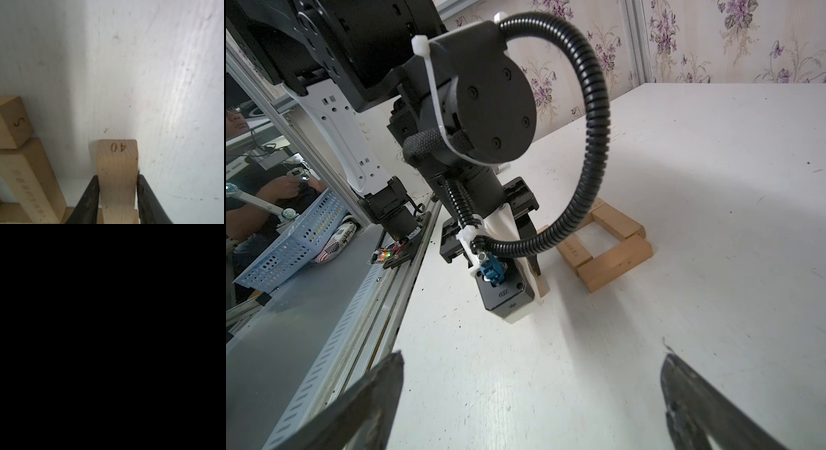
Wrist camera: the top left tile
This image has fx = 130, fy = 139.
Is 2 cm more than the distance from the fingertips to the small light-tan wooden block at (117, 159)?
No.

